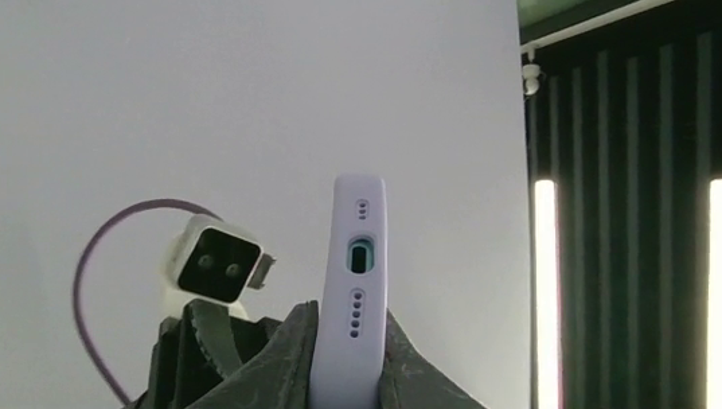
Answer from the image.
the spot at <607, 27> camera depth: 2299 millimetres
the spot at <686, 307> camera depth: 2083 millimetres
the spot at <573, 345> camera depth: 2639 millimetres
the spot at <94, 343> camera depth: 771 millimetres
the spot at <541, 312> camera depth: 2843 millimetres
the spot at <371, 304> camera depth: 106 millimetres
